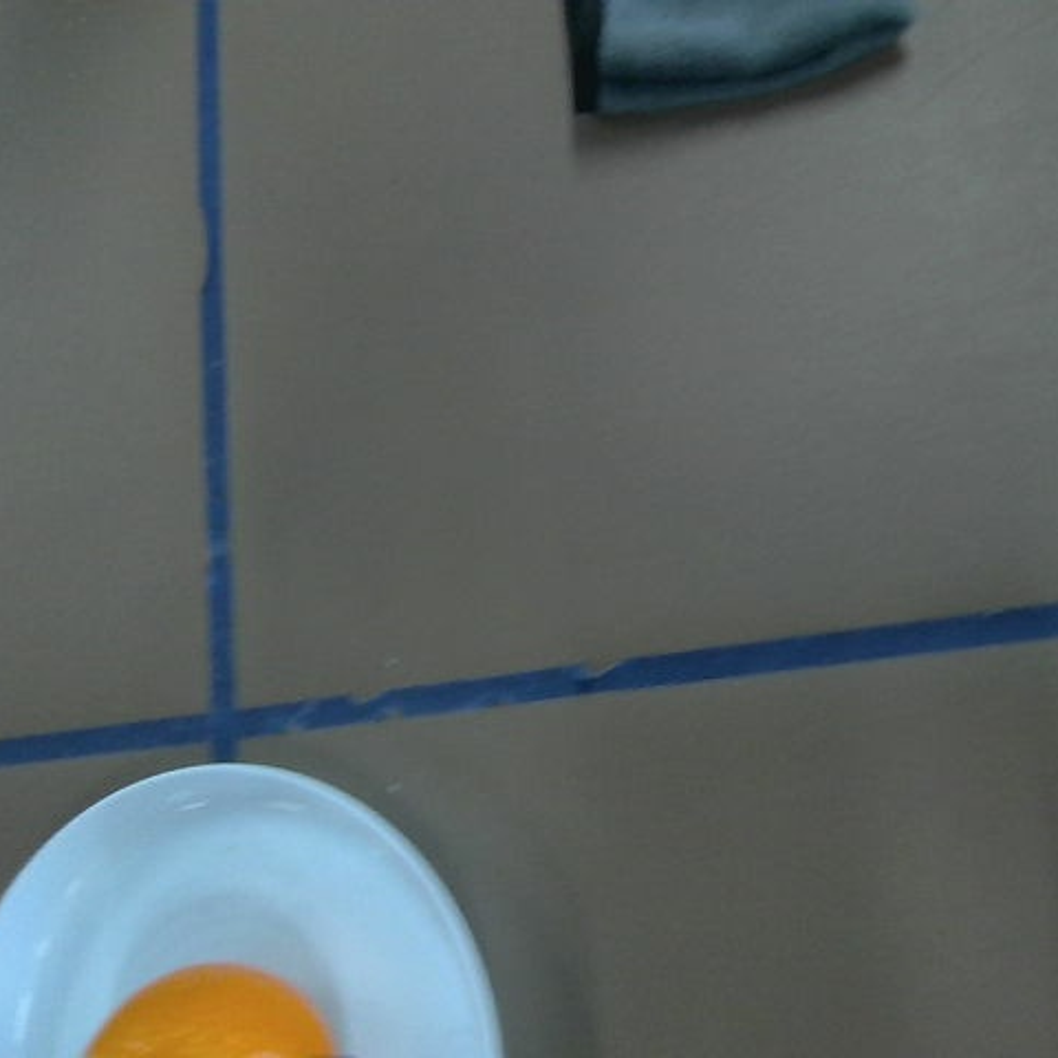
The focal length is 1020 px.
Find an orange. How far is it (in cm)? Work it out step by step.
Location: (212, 1021)
Edges: (117, 1011), (318, 1011)
Size in pixels = 318 - 117 = 201 px
Actual size ≈ 6.5 cm
Depth = focal length × actual size / size in pixels = 1020 × 6.5 / 201 = 33.0 cm
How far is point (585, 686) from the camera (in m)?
0.330
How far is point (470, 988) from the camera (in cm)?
31.7
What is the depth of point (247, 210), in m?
0.392
